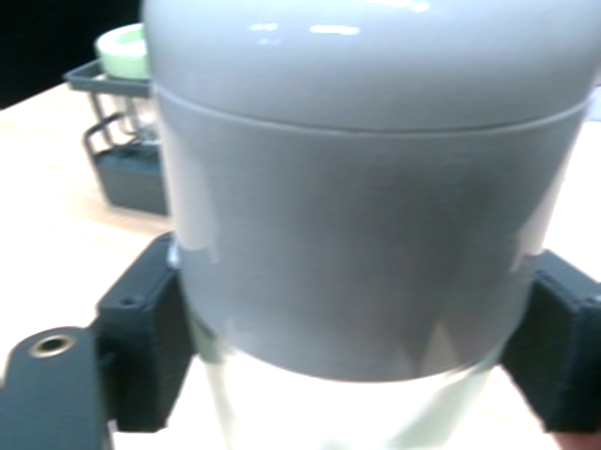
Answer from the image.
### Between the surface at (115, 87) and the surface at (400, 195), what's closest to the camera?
The surface at (400, 195).

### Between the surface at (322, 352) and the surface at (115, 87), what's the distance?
27.0 cm.

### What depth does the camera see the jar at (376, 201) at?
4.8 cm.

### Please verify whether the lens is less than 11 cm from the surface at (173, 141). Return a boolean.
True

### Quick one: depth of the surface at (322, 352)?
6.0 cm.

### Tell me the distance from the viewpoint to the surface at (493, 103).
4.4 cm.

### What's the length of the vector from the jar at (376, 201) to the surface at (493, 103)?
1.5 cm.

